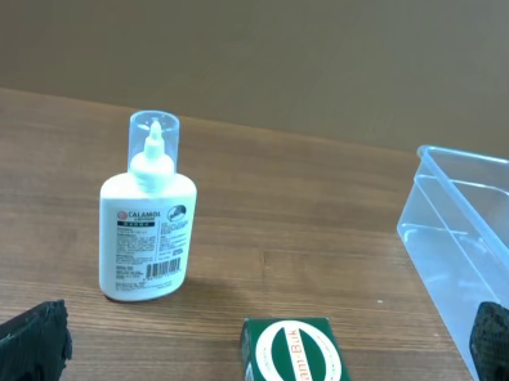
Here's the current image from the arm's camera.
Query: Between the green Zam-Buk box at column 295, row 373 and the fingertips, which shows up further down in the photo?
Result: The green Zam-Buk box at column 295, row 373
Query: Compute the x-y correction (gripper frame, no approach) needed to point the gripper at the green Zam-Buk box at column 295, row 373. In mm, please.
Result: 15 mm right and 150 mm down
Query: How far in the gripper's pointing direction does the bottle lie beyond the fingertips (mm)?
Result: About 159 mm
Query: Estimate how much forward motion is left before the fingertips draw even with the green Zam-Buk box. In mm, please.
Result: About 105 mm
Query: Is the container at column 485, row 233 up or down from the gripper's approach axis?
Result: Down
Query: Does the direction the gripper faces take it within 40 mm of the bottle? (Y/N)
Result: N
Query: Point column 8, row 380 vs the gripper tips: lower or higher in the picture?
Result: Lower
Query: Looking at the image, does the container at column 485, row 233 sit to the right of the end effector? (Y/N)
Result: Y
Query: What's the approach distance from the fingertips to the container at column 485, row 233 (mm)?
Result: About 191 mm
